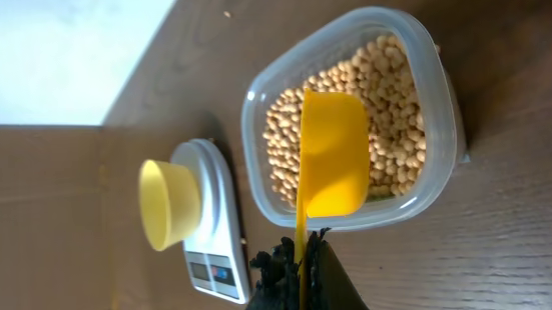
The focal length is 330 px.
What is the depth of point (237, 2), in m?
0.404
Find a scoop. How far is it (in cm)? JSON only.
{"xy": [335, 157], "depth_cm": 13.8}
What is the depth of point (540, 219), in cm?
17.8
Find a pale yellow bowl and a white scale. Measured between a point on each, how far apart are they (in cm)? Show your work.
Pale yellow bowl: at (168, 186), depth ≈ 38.8 cm
White scale: at (212, 251), depth ≈ 43.7 cm
Offset in the image plane ≈ 10.1 cm
Depth offset = 43.7 − 38.8 = 4.9 cm
Distance = √(offset in the image plane² + depth offset²) = √(10.1² + 4.9²) = 11.2 cm
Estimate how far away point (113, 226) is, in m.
1.004
